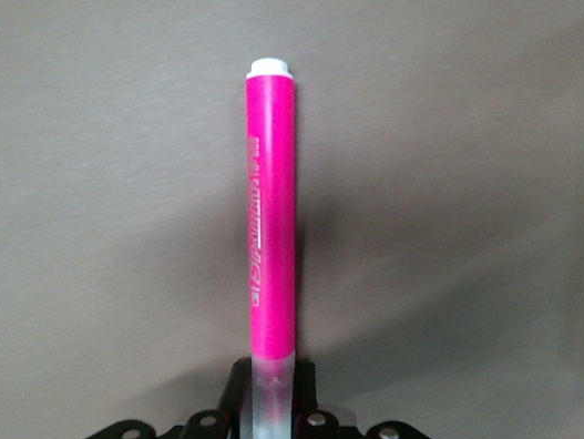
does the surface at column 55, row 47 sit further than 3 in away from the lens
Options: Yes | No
Yes
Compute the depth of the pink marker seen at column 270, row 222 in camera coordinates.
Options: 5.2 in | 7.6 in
5.2 in
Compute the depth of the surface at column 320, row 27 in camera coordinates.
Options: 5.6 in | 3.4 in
5.6 in
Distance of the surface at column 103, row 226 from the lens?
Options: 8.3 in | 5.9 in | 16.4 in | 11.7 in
5.9 in
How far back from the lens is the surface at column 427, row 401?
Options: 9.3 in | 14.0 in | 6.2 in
6.2 in
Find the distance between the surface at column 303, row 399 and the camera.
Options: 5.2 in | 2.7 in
5.2 in
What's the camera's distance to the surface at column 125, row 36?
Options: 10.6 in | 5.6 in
5.6 in
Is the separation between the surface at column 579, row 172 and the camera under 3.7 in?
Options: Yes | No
No
